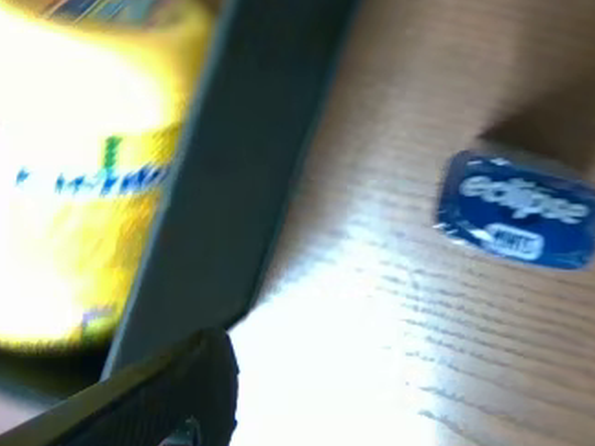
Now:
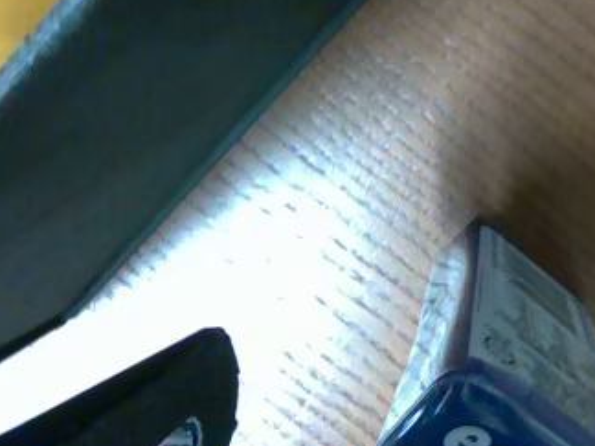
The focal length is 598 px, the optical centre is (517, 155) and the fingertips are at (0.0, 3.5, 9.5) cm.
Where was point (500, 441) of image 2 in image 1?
[495, 177]
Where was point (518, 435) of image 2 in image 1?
[503, 171]
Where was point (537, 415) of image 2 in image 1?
[511, 161]
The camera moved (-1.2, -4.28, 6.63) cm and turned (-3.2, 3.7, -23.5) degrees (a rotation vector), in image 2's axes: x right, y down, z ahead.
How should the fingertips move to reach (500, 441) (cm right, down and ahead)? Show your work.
In image 1: (495, 177)
Lens distortion: small
Corrected for the turn = (495, 177) rotated by (3.2, -3.7, 23.5) degrees = (457, 126)
Disparity in y = 126 - 441 = -315 px
Pixels from centre = 126 - 155 = -29 px
Depth = (focal length * move down - pixels from centre * move ahead) / disparity = (598 * (-4.28) - (-29) * 6.63) / (-315) = (-2559.44 - (-192.27)) / (-315) = -2367.17 / (-315) = 7.5 cm
Right of the camera = (x - centre x) * depth / focal length = (500 - 517) * 7.5 / 598 = -0.2 cm
Down from the camera = (y - centre y) * depth / focal length = (441 - 155) * 7.5 / 598 = 3.6 cm
From the fingertips = (right, down, depth) - fingertips = (-0.2, 3.6, 7.5) - (0.0, 3.5, 9.5) = (-0.2, 0.1, -2.0) cm
Is that point where the fingertips would close? yes
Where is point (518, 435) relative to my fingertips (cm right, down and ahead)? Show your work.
In image 1: (503, 171)
Lens distortion: small
Corrected for the turn = (503, 171) rotated by (3.2, -3.7, 23.5) degrees = (467, 124)
Disparity in y = 124 - 435 = -311 px
Pixels from centre = 124 - 155 = -31 px
Depth = (focal length * move down - pixels from centre * move ahead) / disparity = (598 * (-4.28) - (-31) * 6.63) / (-311) = (-2559.44 - (-205.53)) / (-311) = -2353.91 / (-311) = 7.6 cm
Right of the camera = (x - centre x) * depth / focal length = (518 - 517) * 7.6 / 598 = 0.0 cm
Down from the camera = (y - centre y) * depth / focal length = (435 - 155) * 7.6 / 598 = 3.6 cm
From the fingertips = (right, down, depth) - fingertips = (0.0, 3.6, 7.6) - (0.0, 3.5, 9.5) = (0.0, 0.1, -1.9) cm
Is that point where the fingertips would close? yes
